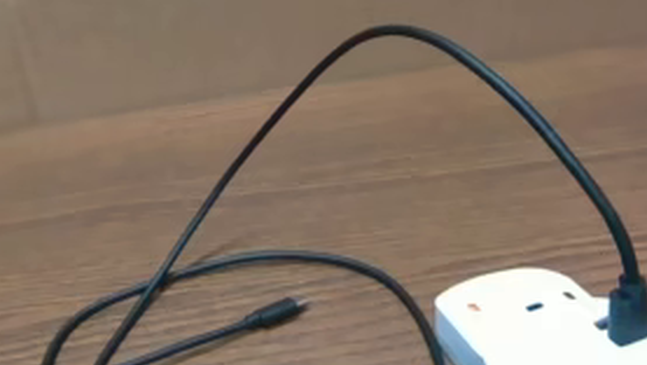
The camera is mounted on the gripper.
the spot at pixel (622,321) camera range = 269 millimeters.
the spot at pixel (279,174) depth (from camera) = 505 millimeters.
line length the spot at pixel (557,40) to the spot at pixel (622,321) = 424 millimeters.
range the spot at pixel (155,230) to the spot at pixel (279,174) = 93 millimeters.
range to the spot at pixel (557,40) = 650 millimeters.
